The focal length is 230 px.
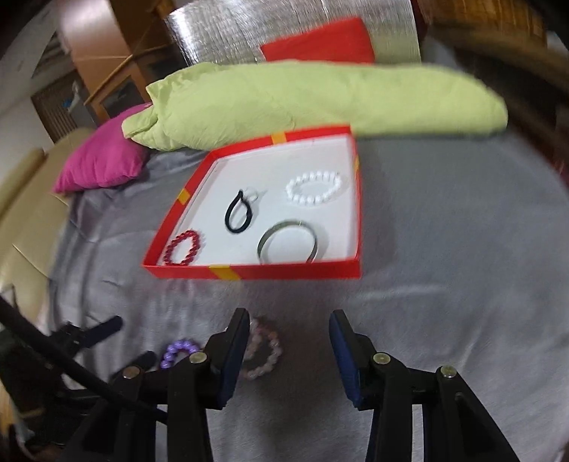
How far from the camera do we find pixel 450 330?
0.448ft

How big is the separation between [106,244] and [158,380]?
48.9 centimetres

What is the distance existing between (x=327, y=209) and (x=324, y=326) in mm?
132

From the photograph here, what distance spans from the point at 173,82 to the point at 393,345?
0.687m

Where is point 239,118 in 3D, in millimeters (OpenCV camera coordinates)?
(-84, -214, 395)

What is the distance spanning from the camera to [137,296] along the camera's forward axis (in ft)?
0.872

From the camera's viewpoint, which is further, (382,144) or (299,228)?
(382,144)

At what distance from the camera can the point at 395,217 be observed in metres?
0.229

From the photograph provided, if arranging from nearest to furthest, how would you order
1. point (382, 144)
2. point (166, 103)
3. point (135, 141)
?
point (382, 144), point (166, 103), point (135, 141)

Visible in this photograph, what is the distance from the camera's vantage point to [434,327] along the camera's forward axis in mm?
143

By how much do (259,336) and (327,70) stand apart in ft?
1.395

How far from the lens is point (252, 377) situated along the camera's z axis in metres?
0.161

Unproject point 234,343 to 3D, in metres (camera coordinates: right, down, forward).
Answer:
(-0.021, 0.046, 0.086)

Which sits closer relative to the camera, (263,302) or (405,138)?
(263,302)

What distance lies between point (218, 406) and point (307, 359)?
0.117 meters

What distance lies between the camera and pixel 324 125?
36.7cm

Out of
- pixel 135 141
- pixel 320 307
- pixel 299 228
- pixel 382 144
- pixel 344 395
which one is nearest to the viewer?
pixel 344 395

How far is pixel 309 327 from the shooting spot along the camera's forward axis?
178mm

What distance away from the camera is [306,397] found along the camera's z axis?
0.140 metres

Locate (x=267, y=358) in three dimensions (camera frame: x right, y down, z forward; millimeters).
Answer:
(-15, 104, 169)

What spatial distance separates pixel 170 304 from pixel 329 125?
1.147ft

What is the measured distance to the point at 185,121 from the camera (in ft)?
1.352

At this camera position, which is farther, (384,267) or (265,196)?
(265,196)
